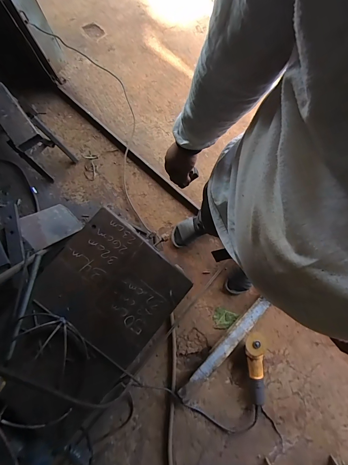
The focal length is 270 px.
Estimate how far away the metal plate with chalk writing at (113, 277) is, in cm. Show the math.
Endpoints: (65, 248), (162, 325)
Real size ~ 32.5 cm
Apparent size = sqrt((162 - 65)**2 + (325 - 248)**2) = 124 px
Distance = focal length * real size / apparent size = 270 * 32.5 / 124 = 70.8 cm
